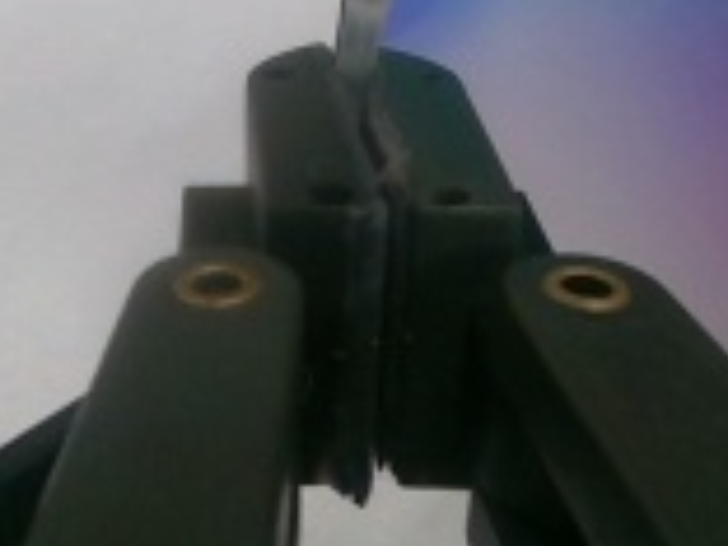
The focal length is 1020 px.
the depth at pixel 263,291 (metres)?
0.080
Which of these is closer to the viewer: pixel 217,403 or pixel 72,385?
pixel 217,403
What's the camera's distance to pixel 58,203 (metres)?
0.258
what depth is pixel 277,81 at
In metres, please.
0.114
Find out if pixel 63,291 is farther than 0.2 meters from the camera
Yes.
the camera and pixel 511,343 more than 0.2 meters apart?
No.
